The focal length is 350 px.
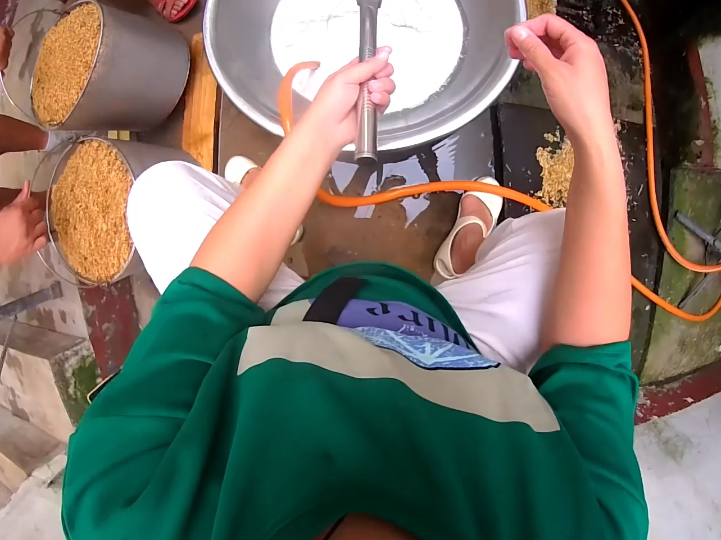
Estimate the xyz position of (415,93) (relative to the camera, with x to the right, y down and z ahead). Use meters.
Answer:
(0.126, -0.402, 0.710)

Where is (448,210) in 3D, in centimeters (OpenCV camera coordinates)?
(20.7, -13.9, 78.9)

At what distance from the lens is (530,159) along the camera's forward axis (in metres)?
0.715

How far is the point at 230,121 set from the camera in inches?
29.88

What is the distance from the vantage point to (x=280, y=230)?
33.9cm

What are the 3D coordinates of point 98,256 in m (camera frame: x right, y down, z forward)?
(-0.503, -0.022, 0.523)

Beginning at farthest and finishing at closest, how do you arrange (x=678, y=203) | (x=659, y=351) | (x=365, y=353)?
(x=659, y=351) > (x=678, y=203) > (x=365, y=353)

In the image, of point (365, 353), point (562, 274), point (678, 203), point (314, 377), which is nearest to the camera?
point (314, 377)

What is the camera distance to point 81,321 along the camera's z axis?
66.2 cm

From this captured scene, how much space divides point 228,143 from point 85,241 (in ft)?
1.403

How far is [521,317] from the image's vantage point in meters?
0.357

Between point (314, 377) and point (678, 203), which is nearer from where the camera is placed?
point (314, 377)

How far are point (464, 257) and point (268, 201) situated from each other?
1.534 feet

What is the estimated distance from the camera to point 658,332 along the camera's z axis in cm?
77.6

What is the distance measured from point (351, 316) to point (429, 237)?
1.680 feet

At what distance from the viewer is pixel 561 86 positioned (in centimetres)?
20.1

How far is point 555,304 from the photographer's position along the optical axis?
0.982 feet

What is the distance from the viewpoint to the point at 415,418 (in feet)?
0.681

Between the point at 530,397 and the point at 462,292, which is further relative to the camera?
the point at 462,292

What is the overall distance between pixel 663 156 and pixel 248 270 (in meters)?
1.066

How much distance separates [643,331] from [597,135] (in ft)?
3.243

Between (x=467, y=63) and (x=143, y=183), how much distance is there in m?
0.684
